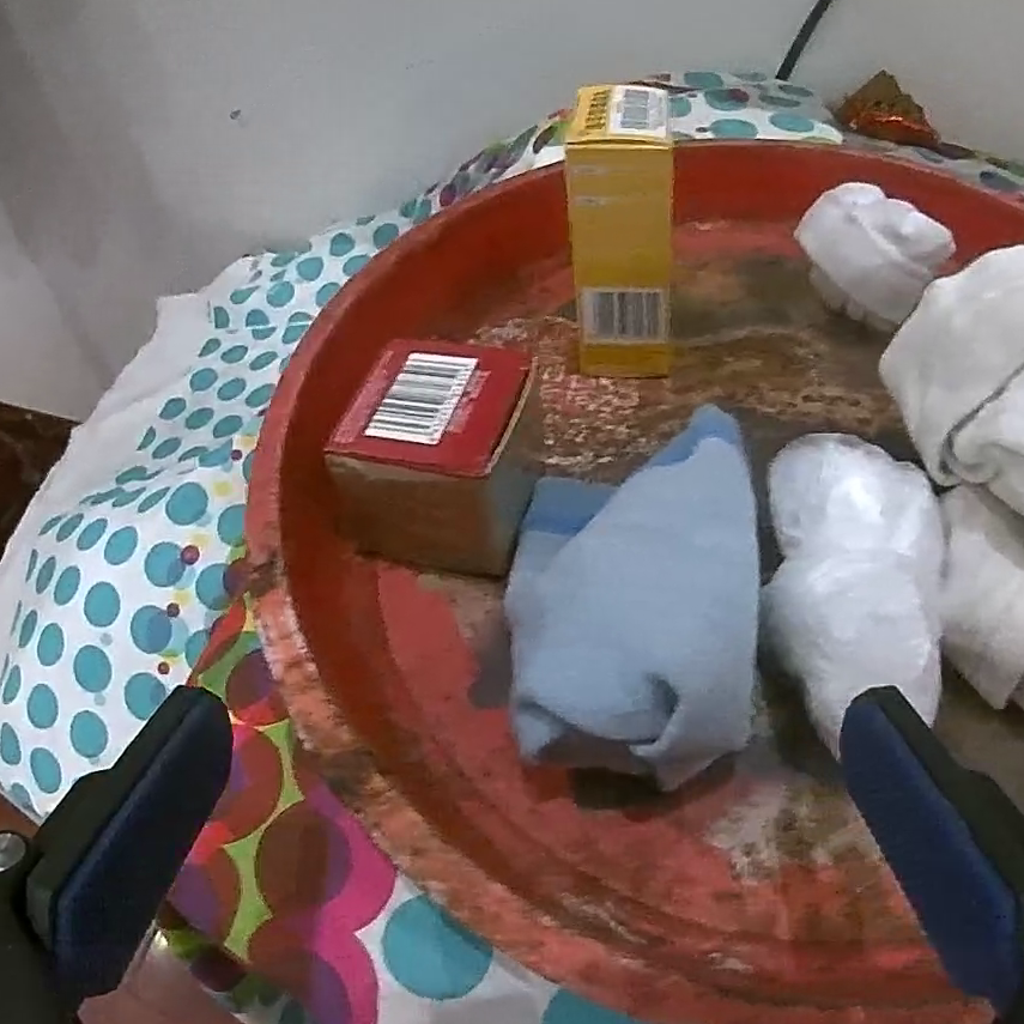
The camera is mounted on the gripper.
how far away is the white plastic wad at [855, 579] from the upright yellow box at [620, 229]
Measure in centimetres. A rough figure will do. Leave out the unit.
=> 12
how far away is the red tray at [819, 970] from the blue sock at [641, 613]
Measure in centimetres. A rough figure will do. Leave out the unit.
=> 9
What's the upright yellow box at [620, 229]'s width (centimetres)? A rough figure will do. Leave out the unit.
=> 3
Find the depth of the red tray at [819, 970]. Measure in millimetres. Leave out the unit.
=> 121
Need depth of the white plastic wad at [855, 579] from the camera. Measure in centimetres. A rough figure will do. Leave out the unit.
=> 14
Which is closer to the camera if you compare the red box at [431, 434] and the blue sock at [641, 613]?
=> blue sock
